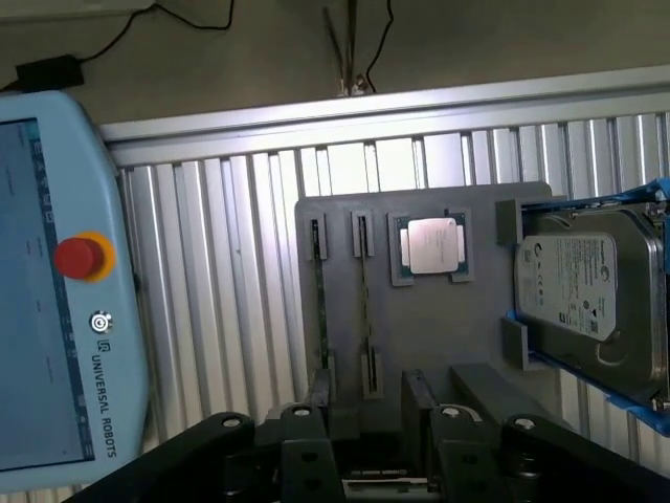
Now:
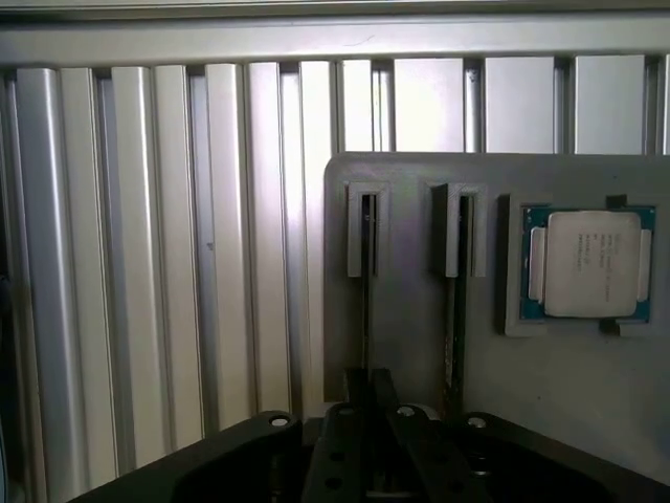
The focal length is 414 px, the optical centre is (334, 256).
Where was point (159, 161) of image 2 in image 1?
[209, 210]
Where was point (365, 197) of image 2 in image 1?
[313, 221]
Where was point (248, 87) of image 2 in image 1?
[253, 168]
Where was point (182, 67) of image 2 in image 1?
[218, 159]
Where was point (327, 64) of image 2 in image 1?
[292, 151]
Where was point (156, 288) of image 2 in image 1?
[212, 277]
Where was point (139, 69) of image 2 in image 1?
[196, 162]
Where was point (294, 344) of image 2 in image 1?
[287, 301]
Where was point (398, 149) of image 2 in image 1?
[332, 193]
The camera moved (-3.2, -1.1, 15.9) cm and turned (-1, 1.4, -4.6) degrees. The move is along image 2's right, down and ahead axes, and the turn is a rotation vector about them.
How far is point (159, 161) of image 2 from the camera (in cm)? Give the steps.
In image 1: (209, 210)
Lens distortion: small
With the camera's turn undone = (209, 210) rotated by (1, -1.4, 4.6) degrees = (202, 192)
Disparity in x = 202 − 159 = 43 px
Pixels from centre = 202 − 334 = -132 px
Depth = (focal length × move right − pixels from centre × move ahead) ÷ disparity = (414 × (-3.2) − (-132) × 15.9) ÷ 43 = (-1324.8 − (-2098.8)) ÷ 43 = 774 ÷ 43 = 18.0 cm
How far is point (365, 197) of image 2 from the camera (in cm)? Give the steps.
In image 1: (313, 221)
Lens distortion: small
With the camera's turn undone = (313, 221) rotated by (1, -1.4, 4.6) degrees = (306, 212)
Disparity in x = 306 − 365 = -59 px
Pixels from centre = 306 − 334 = -28 px
Depth = (focal length × move right − pixels from centre × move ahead) ÷ disparity = (414 × (-3.2) − (-28) × 15.9) ÷ (-59) = (-1324.8 − (-445.2)) ÷ (-59) = -879.6 ÷ (-59) = 14.9 cm
